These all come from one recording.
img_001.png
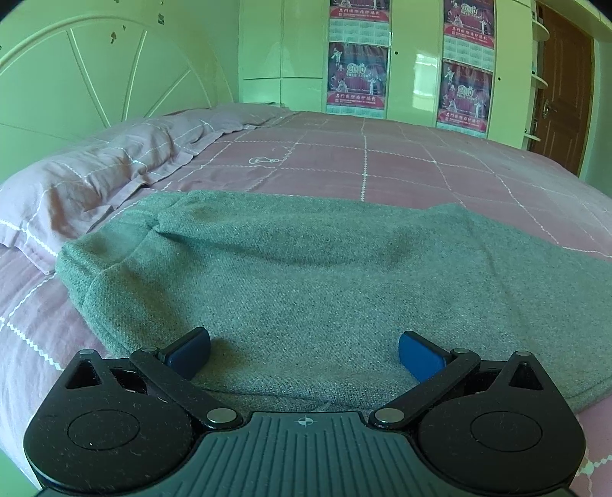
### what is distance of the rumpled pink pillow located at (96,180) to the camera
12.7 inches.

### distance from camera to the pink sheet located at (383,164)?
19.0 inches.

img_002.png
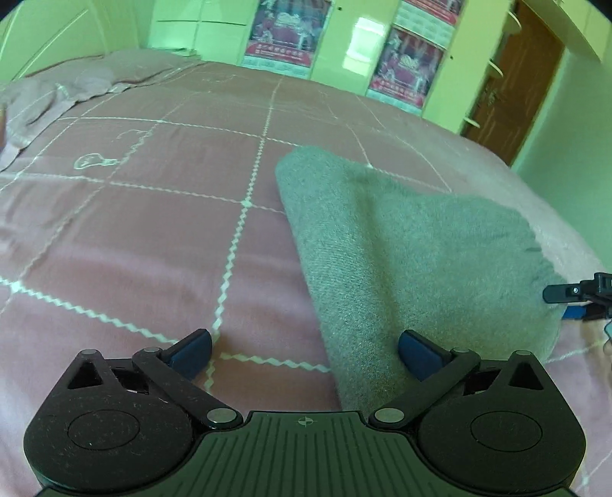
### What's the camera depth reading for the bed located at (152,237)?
7.2 inches.

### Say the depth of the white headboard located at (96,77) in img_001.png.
20.9 inches.

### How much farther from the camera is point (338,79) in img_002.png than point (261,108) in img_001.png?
9.5 inches.

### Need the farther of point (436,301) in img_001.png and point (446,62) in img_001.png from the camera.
Point (446,62) in img_001.png.

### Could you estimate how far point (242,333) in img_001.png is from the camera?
5.7 inches.

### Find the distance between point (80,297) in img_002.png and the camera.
5.2 inches.

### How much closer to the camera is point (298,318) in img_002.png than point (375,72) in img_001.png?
51.1 inches.

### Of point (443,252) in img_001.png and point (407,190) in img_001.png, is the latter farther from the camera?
Yes.

